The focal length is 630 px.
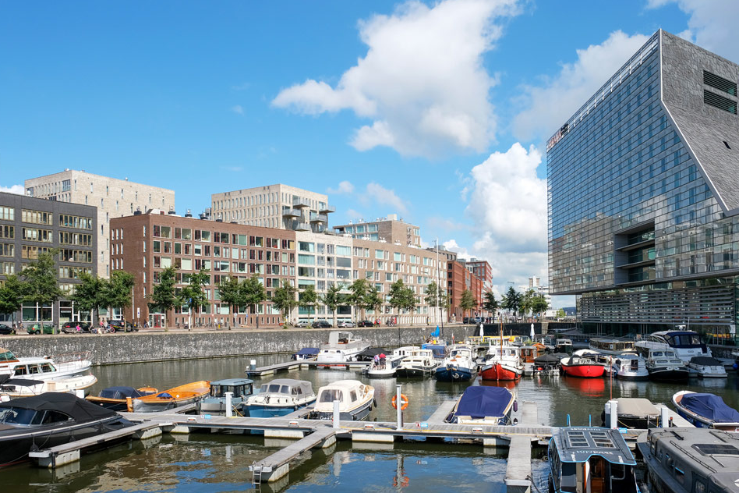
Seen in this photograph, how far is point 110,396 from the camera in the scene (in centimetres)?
4238

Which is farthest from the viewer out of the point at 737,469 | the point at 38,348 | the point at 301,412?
the point at 38,348

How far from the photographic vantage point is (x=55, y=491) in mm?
26772

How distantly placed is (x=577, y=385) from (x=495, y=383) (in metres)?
8.13

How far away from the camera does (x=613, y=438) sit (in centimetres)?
2342

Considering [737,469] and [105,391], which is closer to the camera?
[737,469]

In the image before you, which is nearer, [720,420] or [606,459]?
[606,459]

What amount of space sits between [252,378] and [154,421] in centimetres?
3180

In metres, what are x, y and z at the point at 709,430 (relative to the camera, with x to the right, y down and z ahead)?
(13.63, 7.39, 25.33)

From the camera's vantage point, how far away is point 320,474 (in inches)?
1132

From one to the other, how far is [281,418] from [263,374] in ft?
112

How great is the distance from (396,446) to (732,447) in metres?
16.5

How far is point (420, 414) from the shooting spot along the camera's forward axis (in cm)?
4455

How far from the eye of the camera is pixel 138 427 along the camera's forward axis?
34.8 metres

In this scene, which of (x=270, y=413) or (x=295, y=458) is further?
(x=270, y=413)

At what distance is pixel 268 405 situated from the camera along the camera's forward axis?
40.9 metres

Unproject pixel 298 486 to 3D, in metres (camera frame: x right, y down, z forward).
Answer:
(-3.02, 10.27, 27.16)

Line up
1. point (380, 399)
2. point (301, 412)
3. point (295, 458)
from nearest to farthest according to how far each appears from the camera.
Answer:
point (295, 458) < point (301, 412) < point (380, 399)

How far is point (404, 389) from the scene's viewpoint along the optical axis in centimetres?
5993

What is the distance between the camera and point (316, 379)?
68.5m

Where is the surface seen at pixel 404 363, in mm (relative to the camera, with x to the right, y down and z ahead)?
(3919, 12883, 69928)

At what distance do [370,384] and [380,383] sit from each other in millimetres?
1091

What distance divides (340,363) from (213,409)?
38.6 m
